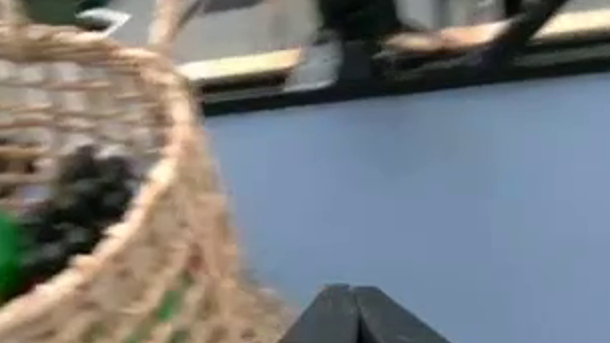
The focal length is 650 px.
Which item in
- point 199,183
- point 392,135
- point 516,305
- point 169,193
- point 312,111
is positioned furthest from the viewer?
point 312,111

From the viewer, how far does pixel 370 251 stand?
49.1cm

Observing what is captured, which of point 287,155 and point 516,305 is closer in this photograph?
point 516,305

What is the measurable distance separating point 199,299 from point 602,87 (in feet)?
1.723

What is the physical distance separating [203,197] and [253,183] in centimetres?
32.3

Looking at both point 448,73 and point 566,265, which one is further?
point 448,73

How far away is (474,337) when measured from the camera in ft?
1.303

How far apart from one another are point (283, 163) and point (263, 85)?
175 millimetres

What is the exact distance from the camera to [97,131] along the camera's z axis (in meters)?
0.398

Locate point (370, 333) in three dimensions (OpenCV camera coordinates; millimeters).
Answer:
(9, 22, 87)

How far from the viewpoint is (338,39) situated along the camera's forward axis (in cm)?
71.7

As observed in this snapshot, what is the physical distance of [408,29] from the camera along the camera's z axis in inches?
28.53

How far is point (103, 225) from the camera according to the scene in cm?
37.0

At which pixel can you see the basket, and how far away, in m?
[47, 323], 0.197 m

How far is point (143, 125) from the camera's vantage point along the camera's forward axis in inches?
14.00

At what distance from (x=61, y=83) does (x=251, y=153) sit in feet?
0.973

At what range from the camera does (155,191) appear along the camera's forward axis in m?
0.244

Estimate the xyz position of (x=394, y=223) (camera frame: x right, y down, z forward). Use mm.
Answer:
(71, 42, 517)
